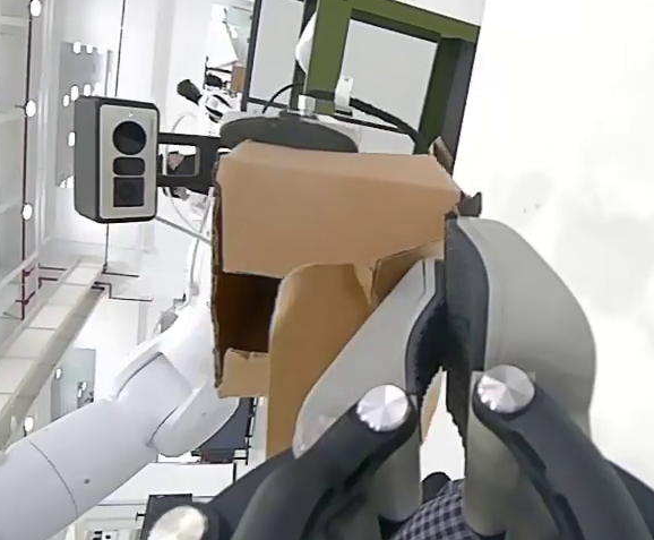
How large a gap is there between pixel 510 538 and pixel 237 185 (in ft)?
0.40

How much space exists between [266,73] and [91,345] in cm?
517.4

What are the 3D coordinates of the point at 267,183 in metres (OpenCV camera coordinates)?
(-0.018, -0.026, 0.169)

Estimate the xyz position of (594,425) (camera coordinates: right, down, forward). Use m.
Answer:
(0.203, 0.123, 0.390)

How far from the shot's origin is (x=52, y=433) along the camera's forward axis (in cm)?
55.6

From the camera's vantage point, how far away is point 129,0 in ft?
19.06

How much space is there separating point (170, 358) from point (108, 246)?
20.110 feet

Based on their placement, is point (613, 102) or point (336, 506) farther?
point (613, 102)

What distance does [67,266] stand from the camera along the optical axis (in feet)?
21.60

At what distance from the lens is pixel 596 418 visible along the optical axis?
0.39 metres

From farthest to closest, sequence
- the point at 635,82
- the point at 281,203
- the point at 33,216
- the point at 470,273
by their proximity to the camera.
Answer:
the point at 33,216 > the point at 635,82 > the point at 281,203 > the point at 470,273

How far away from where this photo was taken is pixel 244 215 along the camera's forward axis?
172mm

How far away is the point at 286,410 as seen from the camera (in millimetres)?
168

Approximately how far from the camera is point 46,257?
659.5 centimetres

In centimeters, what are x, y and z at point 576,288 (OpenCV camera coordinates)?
(20.3, 1.6, 42.2)

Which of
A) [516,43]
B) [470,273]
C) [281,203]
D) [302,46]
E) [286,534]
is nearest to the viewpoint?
[286,534]

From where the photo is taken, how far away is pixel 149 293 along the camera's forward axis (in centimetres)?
616.9

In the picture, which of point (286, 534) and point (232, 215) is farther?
point (232, 215)

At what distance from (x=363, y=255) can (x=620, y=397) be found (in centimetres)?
29.4

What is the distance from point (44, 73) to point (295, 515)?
22.920ft

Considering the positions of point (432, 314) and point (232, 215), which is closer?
point (432, 314)

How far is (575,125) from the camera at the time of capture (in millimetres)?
429

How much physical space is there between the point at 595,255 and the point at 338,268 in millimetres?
305
